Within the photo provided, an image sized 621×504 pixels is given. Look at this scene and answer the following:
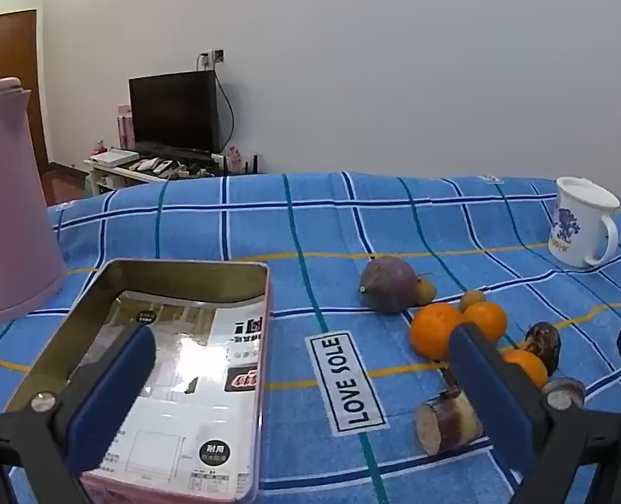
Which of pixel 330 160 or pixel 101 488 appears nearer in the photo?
pixel 101 488

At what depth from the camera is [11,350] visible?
0.221 metres

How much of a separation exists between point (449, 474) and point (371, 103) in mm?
1406

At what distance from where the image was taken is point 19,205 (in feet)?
0.812

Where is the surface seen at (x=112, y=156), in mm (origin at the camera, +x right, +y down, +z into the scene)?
(-1290, -601, 1975)

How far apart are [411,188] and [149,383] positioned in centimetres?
37.8

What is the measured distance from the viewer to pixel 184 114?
171.7 cm

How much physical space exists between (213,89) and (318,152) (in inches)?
24.57

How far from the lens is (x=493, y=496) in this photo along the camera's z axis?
146 millimetres

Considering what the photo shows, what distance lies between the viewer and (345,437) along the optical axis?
197mm

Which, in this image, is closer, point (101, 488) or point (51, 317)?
point (101, 488)

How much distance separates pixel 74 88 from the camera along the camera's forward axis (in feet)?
8.150

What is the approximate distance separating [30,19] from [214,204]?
4.406m

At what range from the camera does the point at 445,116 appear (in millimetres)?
1218

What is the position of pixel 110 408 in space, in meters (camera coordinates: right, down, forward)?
(-0.052, 0.042, 0.076)

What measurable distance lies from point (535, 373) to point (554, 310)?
133 millimetres

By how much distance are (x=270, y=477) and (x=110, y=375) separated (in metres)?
0.138

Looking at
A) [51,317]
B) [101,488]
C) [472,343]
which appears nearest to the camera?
[472,343]

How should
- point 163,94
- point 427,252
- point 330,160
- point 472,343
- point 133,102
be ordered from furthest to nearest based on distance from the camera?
point 133,102 > point 163,94 > point 330,160 > point 427,252 > point 472,343

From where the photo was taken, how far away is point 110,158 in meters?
1.949

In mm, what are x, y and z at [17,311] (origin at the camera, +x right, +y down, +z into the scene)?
(-291, 67, 259)

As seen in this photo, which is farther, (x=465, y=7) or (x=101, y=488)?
(x=465, y=7)

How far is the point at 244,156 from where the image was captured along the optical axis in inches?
70.02
